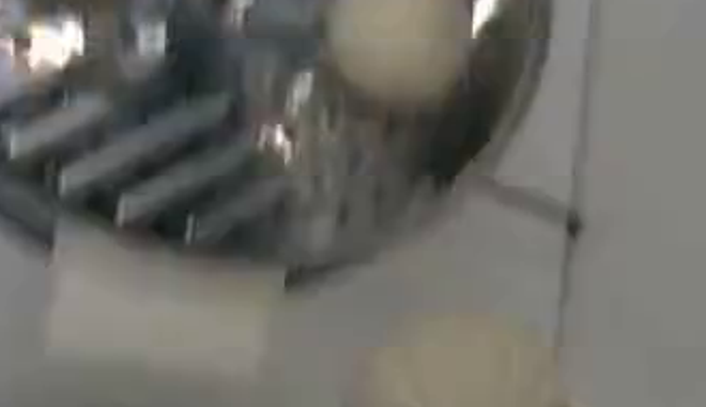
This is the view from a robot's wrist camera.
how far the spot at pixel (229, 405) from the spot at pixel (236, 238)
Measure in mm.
170

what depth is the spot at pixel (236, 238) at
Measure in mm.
338

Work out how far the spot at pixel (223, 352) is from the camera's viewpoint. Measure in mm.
278

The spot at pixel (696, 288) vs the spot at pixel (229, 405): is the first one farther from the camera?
yes

